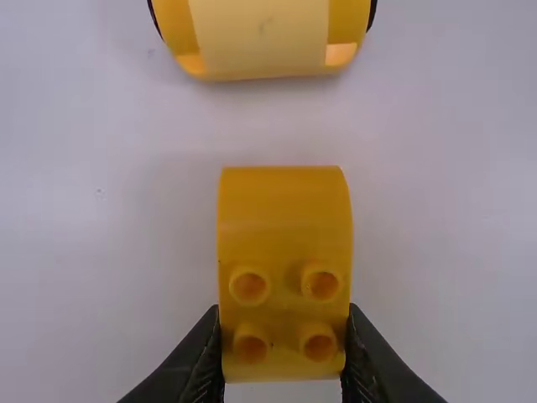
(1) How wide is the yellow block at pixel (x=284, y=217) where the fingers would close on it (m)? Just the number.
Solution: 0.031
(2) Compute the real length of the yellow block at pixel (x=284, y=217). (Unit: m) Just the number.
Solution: 0.054
